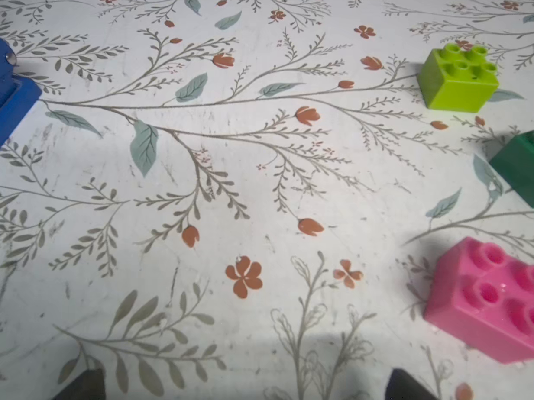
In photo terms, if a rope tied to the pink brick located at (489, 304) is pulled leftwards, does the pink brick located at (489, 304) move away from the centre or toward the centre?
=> toward the centre
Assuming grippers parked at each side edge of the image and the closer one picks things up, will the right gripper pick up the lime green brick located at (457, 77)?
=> yes
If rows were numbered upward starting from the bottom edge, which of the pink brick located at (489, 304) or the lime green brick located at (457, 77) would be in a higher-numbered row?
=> the lime green brick
